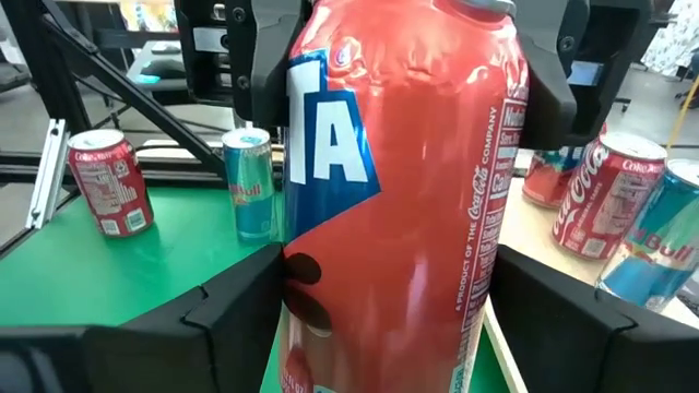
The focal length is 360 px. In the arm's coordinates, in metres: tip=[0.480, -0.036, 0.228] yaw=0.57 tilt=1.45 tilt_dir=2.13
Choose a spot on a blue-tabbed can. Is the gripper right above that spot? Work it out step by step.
Blue-tabbed can: pixel (246, 141)
Going straight down, the gripper lands at: (388, 258)
Error right in the image ~ -0.127 m
Error up in the image ~ 0.284 m
Image right, in the arm's axes = (cos(yaw), sin(yaw)) = (cos(0.57), sin(0.57)) = (0.842, 0.540)
Image up, in the arm's axes = (-sin(yaw), cos(yaw)) = (-0.540, 0.842)
Move = error right * image right + error up * image up = -0.127 * (0.842, 0.540) + 0.284 * (-0.540, 0.842) = (-0.260, 0.171) m
Goal = tip + move = (0.480, -0.036) + (-0.260, 0.171) = (0.220, 0.135) m
Distance to move = sqrt((-0.260)**2 + 0.171**2) = 0.311 m
Lined up (within 0.02 m)? 0.311 >= 0.02, so no
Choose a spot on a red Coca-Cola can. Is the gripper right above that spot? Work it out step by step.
Red Coca-Cola can: pixel (103, 162)
Going straight down, the gripper lands at: (388, 258)
Error right in the image ~ -0.282 m
Error up in the image ~ 0.271 m
Image right, in the arm's axes = (cos(yaw), sin(yaw)) = (cos(0.57), sin(0.57)) = (0.842, 0.540)
Image up, in the arm's axes = (-sin(yaw), cos(yaw)) = (-0.540, 0.842)
Move = error right * image right + error up * image up = -0.282 * (0.842, 0.540) + 0.271 * (-0.540, 0.842) = (-0.384, 0.076) m
Goal = tip + move = (0.480, -0.036) + (-0.384, 0.076) = (0.096, 0.040) m
Distance to move = sqrt((-0.384)**2 + 0.076**2) = 0.391 m
Lined up (within 0.02 m)? 0.391 >= 0.02, so no
